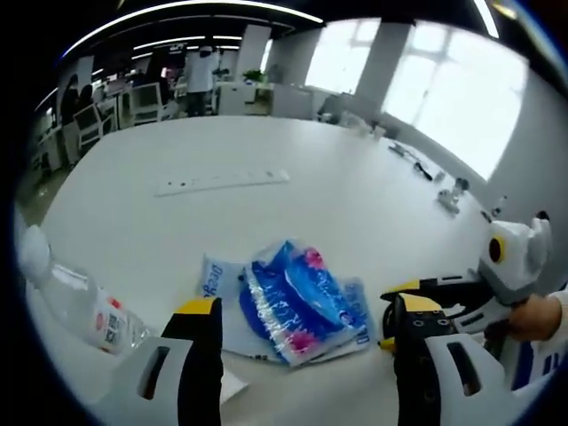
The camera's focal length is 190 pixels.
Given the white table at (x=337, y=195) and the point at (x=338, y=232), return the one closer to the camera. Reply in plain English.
Of the white table at (x=337, y=195) and the point at (x=338, y=232), the camera is closer to the point at (x=338, y=232).
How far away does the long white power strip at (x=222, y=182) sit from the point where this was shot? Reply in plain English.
The camera sees the long white power strip at (x=222, y=182) at a depth of 36.6 centimeters.
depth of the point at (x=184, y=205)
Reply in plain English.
Judging by eye, the point at (x=184, y=205) is 29.1 centimeters from the camera.
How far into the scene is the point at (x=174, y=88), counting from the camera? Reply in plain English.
In this image, the depth of the point at (x=174, y=88) is roughly 182.0 centimeters.
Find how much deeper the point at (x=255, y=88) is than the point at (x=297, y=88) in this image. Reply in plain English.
The depth gap between the point at (x=297, y=88) and the farther point at (x=255, y=88) is 75.8 centimeters.
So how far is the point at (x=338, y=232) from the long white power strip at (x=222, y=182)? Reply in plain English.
Straight-line distance, the point at (x=338, y=232) to the long white power strip at (x=222, y=182): 25.5 centimeters.
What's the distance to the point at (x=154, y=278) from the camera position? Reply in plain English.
Looking through the camera, the point at (x=154, y=278) is about 18.4 centimeters away.
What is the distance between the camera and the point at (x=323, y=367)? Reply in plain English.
The camera is separated from the point at (x=323, y=367) by 16.4 centimeters.
